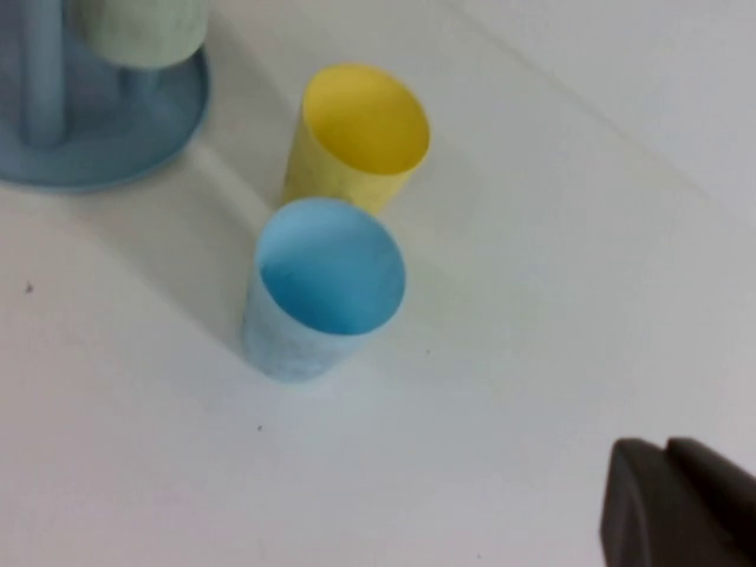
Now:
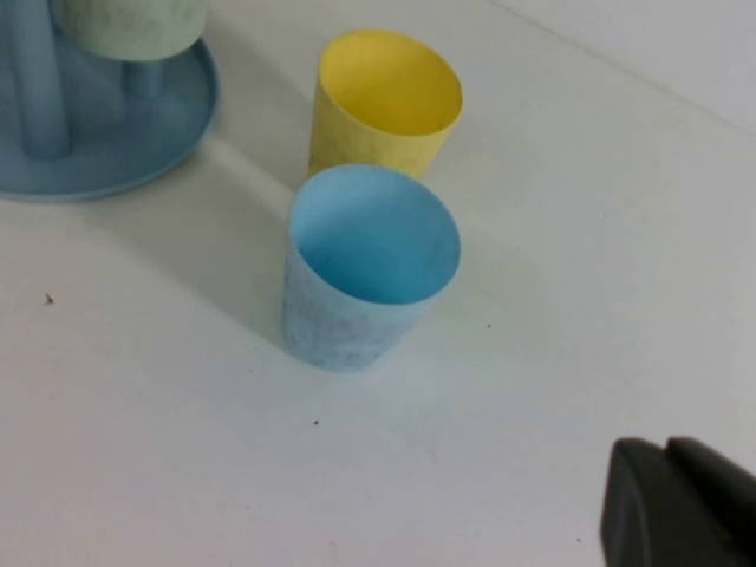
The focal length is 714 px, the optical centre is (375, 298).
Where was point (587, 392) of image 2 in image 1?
[510, 419]
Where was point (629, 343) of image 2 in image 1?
[555, 377]
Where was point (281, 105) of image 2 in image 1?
[268, 116]
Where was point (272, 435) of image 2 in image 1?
[220, 430]
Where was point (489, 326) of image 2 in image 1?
[431, 349]
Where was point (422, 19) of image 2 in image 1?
[413, 43]
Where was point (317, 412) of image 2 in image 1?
[263, 414]
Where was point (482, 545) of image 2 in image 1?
[394, 547]
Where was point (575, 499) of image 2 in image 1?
[484, 514]
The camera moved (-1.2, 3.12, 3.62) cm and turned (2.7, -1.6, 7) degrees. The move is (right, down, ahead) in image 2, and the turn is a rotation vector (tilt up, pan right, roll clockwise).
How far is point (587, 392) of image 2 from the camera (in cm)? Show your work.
Same point in image 1: (510, 419)
Lens distortion: small
Without the rotation = (510, 419) rotated by (-2.7, 1.6, -7) degrees = (548, 436)
Disparity in y = 436 − 392 = 44 px
Pixels from centre = 436 − 298 = 138 px
Depth = (focal length × move down − pixels from centre × move ahead) / disparity = (714 × 3.12 − 138 × 3.62) / 44 = (2227.68 − 499.56) / 44 = 1728.12 / 44 = 39.3 cm
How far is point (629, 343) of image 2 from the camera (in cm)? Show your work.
Same point in image 1: (555, 377)
Lens distortion: small
Without the rotation = (555, 377) rotated by (-2.7, 1.6, -7) degrees = (588, 388)
Disparity in y = 388 − 343 = 45 px
Pixels from centre = 388 − 298 = 90 px
Depth = (focal length × move down − pixels from centre × move ahead) / disparity = (714 × 3.12 − 90 × 3.62) / 45 = (2227.68 − 325.8) / 45 = 1901.88 / 45 = 42.3 cm
